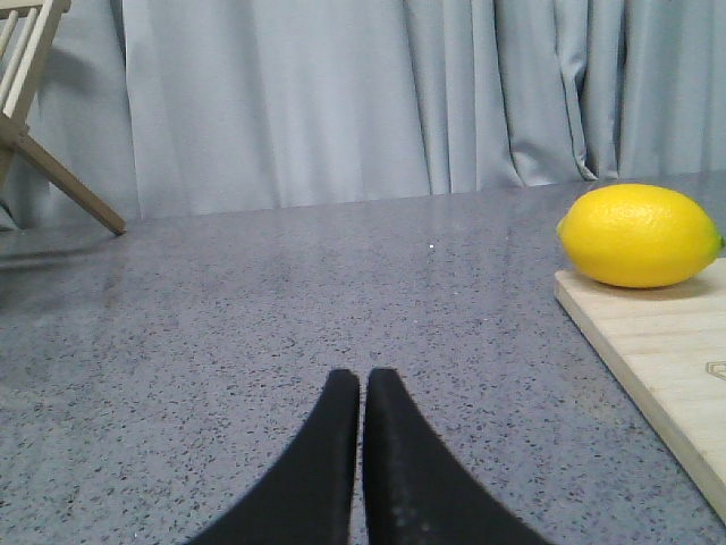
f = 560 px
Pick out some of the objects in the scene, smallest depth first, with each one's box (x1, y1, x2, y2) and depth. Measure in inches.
- wooden cutting board: [555, 259, 726, 522]; 11.3 in
- yellow lemon: [557, 183, 725, 287]; 12.8 in
- white curtain: [3, 0, 726, 227]; 27.0 in

